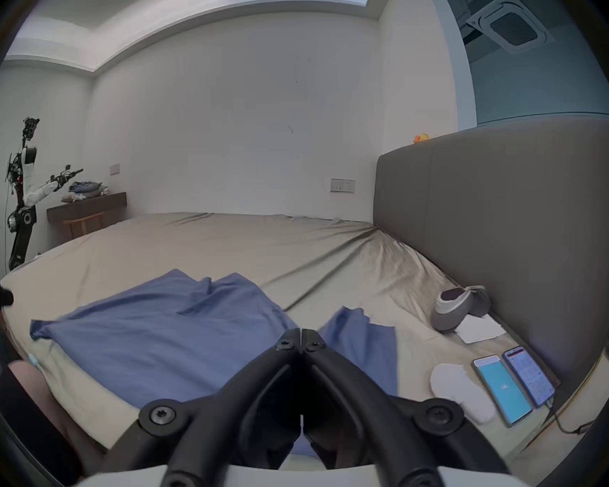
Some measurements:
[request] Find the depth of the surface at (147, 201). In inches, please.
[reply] roughly 56.7 inches
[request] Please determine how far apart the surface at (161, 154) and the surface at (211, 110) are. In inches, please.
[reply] roughly 22.4 inches
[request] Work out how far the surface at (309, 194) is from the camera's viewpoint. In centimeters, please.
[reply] roughly 143.4 centimeters
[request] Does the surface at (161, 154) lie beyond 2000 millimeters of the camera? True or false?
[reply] false
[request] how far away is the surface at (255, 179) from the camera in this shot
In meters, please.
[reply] roughly 1.402 meters
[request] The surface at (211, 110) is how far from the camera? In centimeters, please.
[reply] roughly 122.7 centimeters
